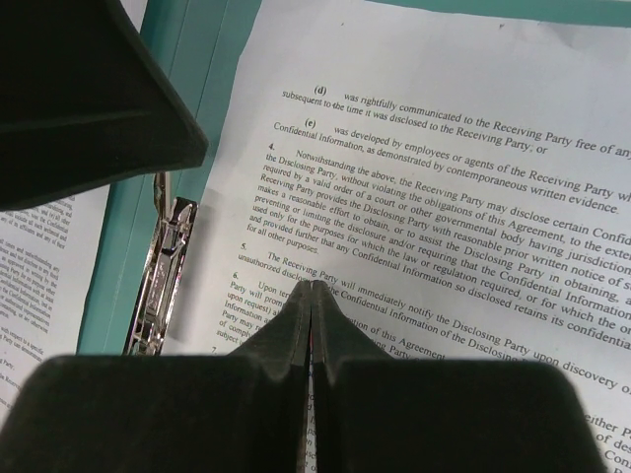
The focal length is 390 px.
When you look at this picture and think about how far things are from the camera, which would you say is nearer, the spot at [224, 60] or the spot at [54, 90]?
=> spot at [54, 90]
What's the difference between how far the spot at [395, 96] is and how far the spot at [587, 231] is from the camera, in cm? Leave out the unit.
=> 2.2
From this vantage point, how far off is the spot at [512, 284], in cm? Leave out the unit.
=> 12.8
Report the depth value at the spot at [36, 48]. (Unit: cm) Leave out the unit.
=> 8.9
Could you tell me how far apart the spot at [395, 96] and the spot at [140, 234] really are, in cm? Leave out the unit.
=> 13.2
